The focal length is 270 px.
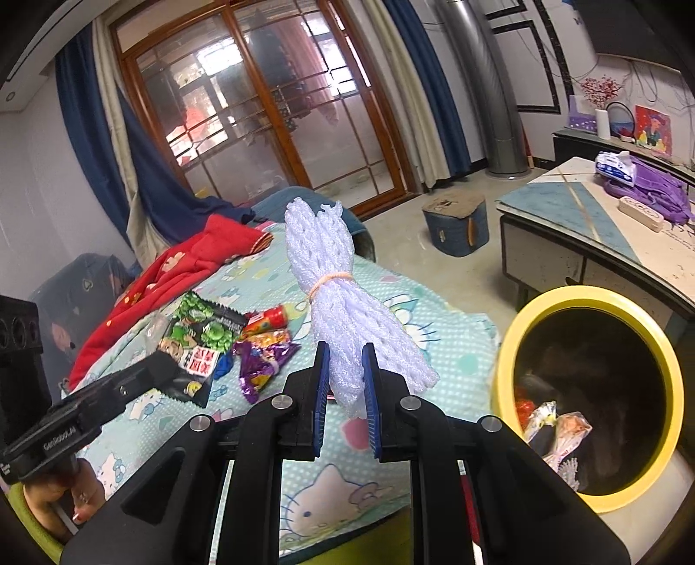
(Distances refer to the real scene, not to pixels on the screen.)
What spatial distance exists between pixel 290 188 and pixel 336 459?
1.565 meters

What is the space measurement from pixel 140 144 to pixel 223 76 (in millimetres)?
745

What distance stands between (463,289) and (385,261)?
515mm

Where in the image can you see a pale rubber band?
(332, 277)

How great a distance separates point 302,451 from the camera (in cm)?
6.3

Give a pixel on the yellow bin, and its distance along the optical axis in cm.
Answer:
[512, 348], 22.0 cm

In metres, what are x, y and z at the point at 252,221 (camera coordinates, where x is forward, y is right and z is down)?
(1.311, -0.485, -0.336)

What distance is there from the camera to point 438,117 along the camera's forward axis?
160.1 cm

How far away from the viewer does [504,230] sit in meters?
0.690

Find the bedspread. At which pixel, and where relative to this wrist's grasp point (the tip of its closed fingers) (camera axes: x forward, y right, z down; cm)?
(434, 313), offset (13.0, 8.9, -0.8)

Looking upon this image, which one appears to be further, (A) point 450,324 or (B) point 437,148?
(B) point 437,148

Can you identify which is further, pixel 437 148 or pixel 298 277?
pixel 437 148

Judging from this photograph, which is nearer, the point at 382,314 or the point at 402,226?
the point at 382,314

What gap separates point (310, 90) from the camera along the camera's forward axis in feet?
5.137

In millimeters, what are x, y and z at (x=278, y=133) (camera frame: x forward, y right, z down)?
(1585, -461, -1043)

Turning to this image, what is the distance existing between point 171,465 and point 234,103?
79.67 inches

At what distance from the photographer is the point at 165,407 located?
27.4 cm

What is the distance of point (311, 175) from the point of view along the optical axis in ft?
6.163

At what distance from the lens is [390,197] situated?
2.111 m

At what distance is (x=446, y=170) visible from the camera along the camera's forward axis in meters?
1.812
